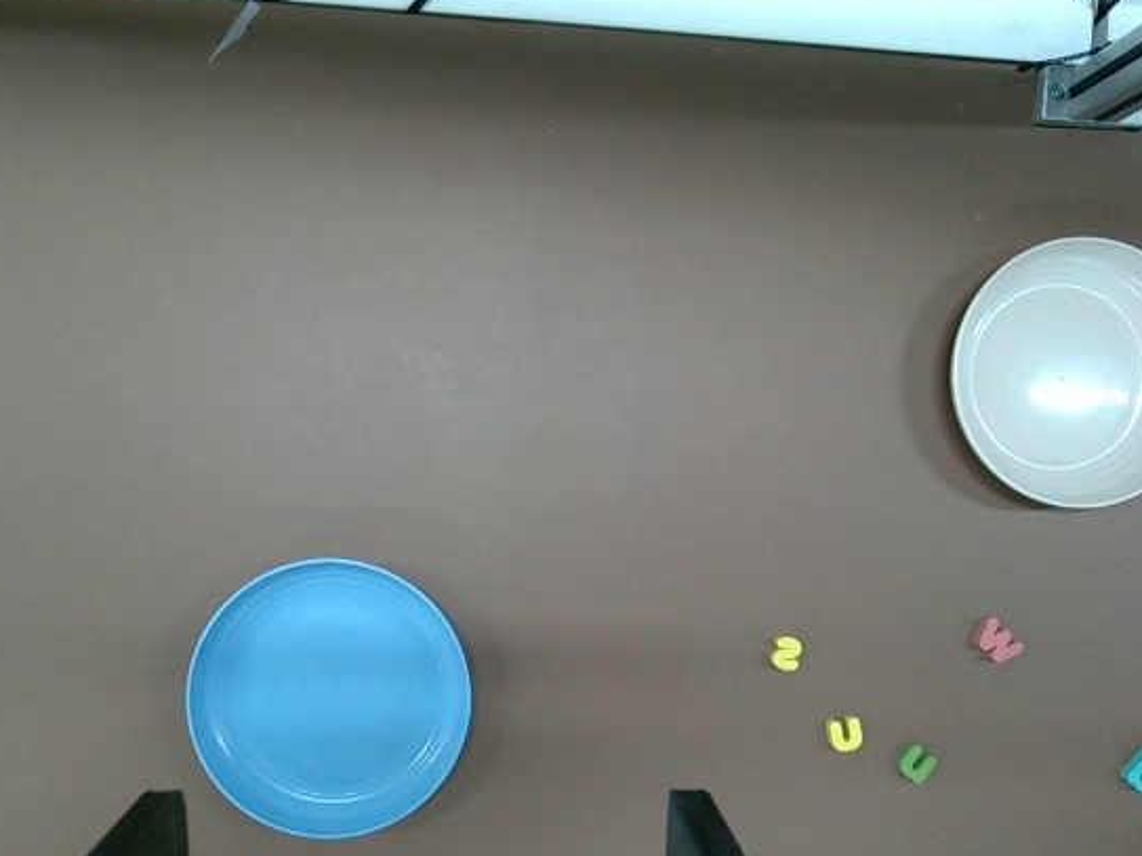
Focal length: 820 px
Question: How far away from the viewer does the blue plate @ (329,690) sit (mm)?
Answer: 589

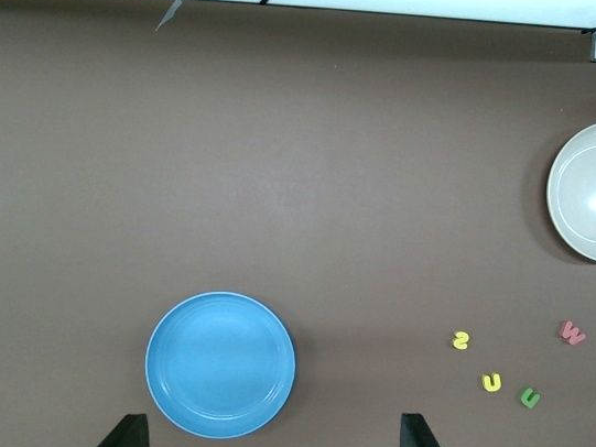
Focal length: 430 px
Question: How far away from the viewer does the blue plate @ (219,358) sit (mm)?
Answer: 587

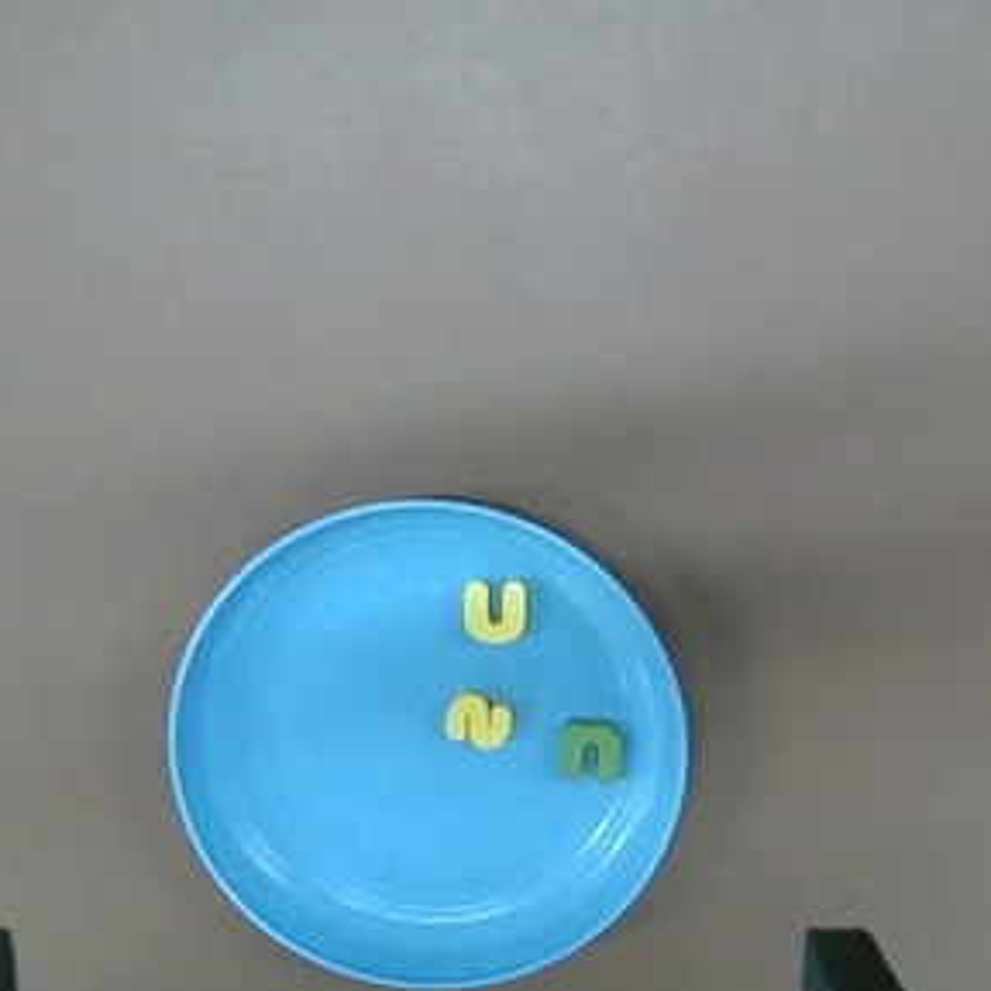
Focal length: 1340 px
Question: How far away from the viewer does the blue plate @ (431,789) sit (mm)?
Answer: 530

